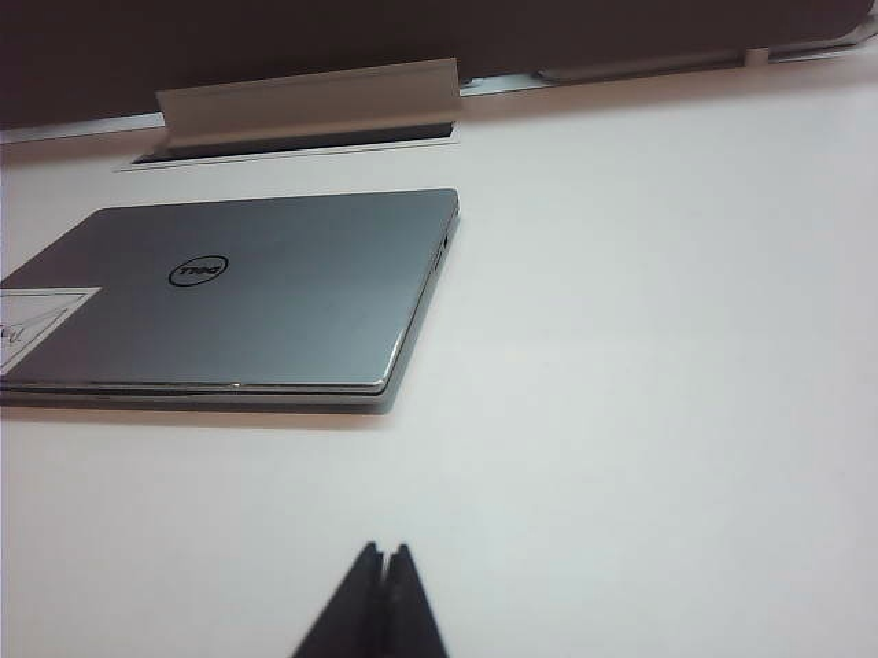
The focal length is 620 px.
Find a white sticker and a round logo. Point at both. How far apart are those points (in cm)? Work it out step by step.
White sticker: at (32, 314), depth ≈ 40.8 cm
Round logo: at (202, 267), depth ≈ 42.9 cm
Gap across the image ≈ 10.8 cm
Depth gap = 42.9 - 40.8 = 2.1 cm
Total distance = √(gap across the image² + depth gap²) = √(10.8² + 2.1²) = 11.0 cm
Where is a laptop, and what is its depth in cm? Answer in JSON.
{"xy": [257, 302], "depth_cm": 38.0}
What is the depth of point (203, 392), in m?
0.32
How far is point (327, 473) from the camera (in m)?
0.28
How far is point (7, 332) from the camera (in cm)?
39.5
